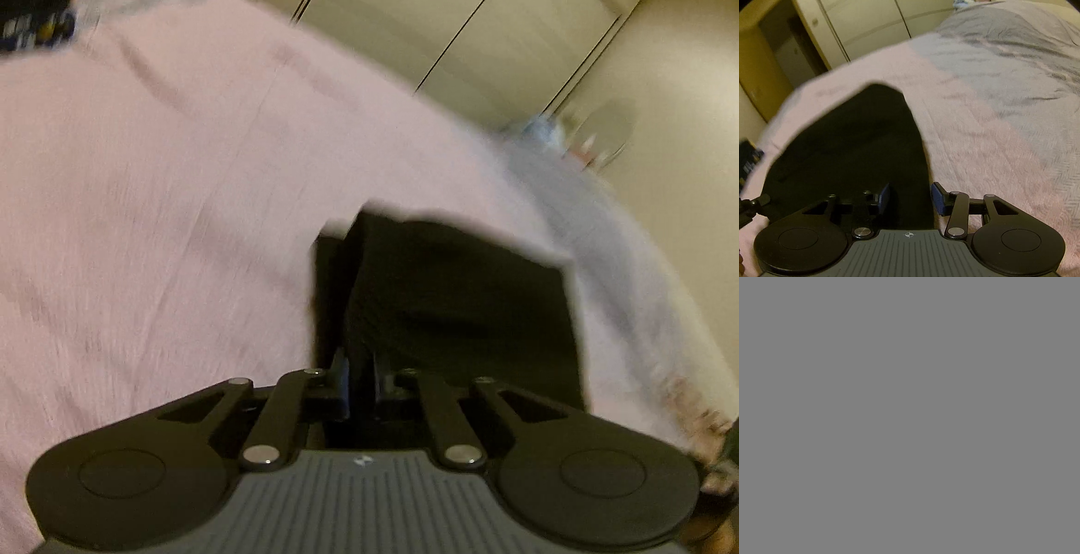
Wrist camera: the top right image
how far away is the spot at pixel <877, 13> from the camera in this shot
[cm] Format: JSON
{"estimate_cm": 141.5}
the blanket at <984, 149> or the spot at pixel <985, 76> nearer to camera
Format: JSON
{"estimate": "blanket at <984, 149>"}
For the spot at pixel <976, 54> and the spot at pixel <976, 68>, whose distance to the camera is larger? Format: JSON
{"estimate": "spot at pixel <976, 54>"}
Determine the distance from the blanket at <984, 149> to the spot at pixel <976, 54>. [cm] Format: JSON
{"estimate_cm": 42.7}
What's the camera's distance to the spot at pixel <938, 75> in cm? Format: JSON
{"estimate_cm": 39.7}
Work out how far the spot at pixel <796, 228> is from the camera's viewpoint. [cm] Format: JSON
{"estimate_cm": 4.9}
